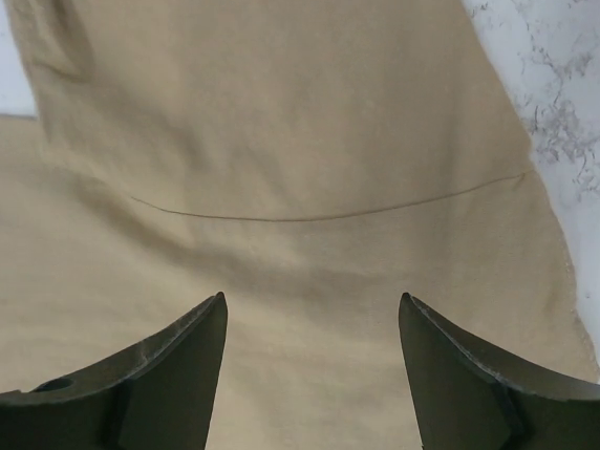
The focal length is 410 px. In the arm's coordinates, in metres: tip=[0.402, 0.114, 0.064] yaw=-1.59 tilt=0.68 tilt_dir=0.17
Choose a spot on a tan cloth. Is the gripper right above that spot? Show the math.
Tan cloth: at (311, 158)
Spot straight below the gripper: (328, 272)
Offset right in the picture ~ -0.008 m
Offset up in the picture ~ 0.053 m
Picture right, in the arm's axes = (cos(yaw), sin(yaw)) = (cos(-1.59), sin(-1.59)) = (-0.019, -1.000)
Picture up, in the arm's axes = (-sin(yaw), cos(yaw)) = (1.000, -0.019)
Move = offset right * picture right + offset up * picture up = -0.008 * (-0.019, -1.000) + 0.053 * (1.000, -0.019) = (0.053, 0.007) m
Goal = tip + move = (0.402, 0.114) + (0.053, 0.007) = (0.455, 0.121) m
Distance to move = sqrt(0.053**2 + 0.007**2) = 0.053 m
Lined up (within 0.02 m)? 0.053 >= 0.02, so no
